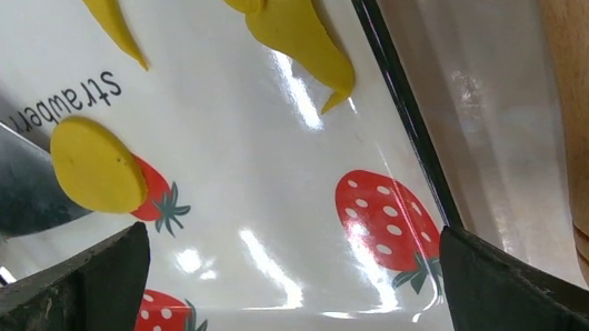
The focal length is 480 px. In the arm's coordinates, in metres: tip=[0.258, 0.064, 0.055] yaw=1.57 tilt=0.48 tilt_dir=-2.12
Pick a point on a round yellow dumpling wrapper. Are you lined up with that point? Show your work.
Round yellow dumpling wrapper: pixel (101, 181)
Where the gripper would land: (339, 166)
Gap right in the picture ≈ -0.124 m
Gap up in the picture ≈ -0.044 m
Picture right, in the arm's axes = (cos(yaw), sin(yaw)) = (cos(1.57), sin(1.57)) = (0.001, 1.000)
Picture up, in the arm's axes = (-sin(yaw), cos(yaw)) = (-1.000, 0.001)
Move = gap right · picture right + gap up · picture up = -0.124 · (0.001, 1.000) + (-0.044) · (-1.000, 0.001) = (0.044, -0.124) m
New position = tip + move = (0.258, 0.064) + (0.044, -0.124) = (0.302, -0.060) m
Distance to move = √(0.044² + (-0.124)²) = 0.132 m
Lined up (within 0.02 m)? 0.132 ≥ 0.02, so no
